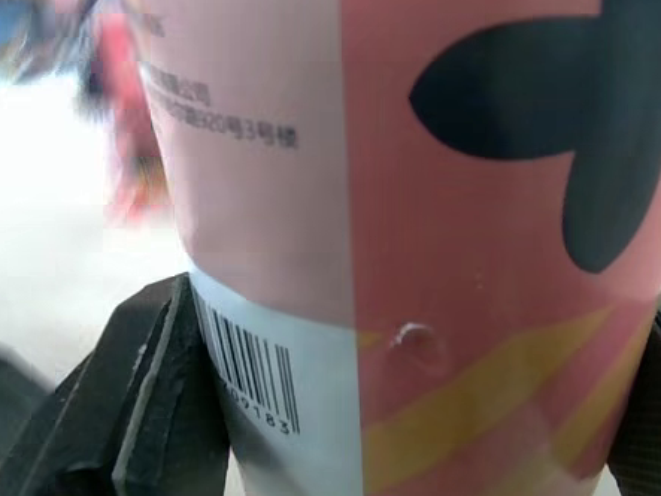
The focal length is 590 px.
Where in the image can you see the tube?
[460, 63]

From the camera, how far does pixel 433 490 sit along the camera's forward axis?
0.062 m

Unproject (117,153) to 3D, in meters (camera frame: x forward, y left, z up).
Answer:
(0.286, 0.105, 0.047)

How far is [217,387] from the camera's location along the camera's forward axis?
0.243 ft

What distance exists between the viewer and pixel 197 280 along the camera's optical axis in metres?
0.066

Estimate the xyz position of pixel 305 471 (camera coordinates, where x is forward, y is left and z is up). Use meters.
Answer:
(0.066, 0.003, -0.025)

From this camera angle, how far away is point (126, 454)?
0.185 feet

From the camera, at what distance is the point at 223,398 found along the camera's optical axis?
7.3cm

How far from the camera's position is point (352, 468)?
62 millimetres

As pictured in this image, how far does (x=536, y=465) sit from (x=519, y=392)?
12 millimetres

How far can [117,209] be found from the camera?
0.300 meters

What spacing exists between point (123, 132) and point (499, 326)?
0.264m

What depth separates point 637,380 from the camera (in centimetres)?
7.1
